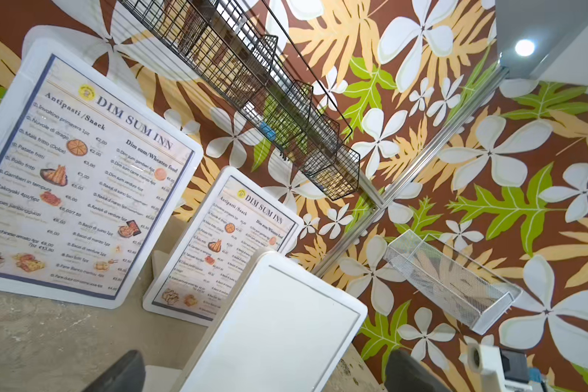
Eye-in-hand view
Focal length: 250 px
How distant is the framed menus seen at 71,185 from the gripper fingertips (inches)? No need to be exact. That's about 10 inches.
